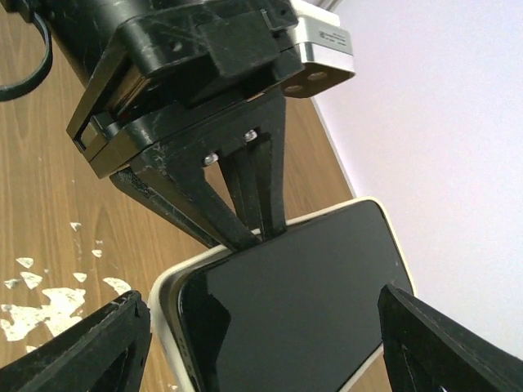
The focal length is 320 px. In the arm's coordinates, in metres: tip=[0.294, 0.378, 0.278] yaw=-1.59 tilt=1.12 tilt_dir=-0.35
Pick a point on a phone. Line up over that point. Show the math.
Phone: pixel (279, 316)
Spot straight below the gripper: (232, 318)
Gap right in the picture ≈ 0.021 m
Gap up in the picture ≈ 0.003 m
Picture right, in the arm's axes = (cos(yaw), sin(yaw)) = (cos(-1.59), sin(-1.59)) = (-0.019, -1.000)
Picture up, in the arm's axes = (-sin(yaw), cos(yaw)) = (1.000, -0.019)
Move = gap right · picture right + gap up · picture up = 0.021 · (-0.019, -1.000) + 0.003 · (1.000, -0.019) = (0.003, -0.021) m
New position = tip + move = (0.294, 0.378) + (0.003, -0.021) = (0.297, 0.357) m
Distance to move = √(0.003² + (-0.021)²) = 0.021 m
Lined up already (within 0.02 m)? 0.021 ≥ 0.02, so no
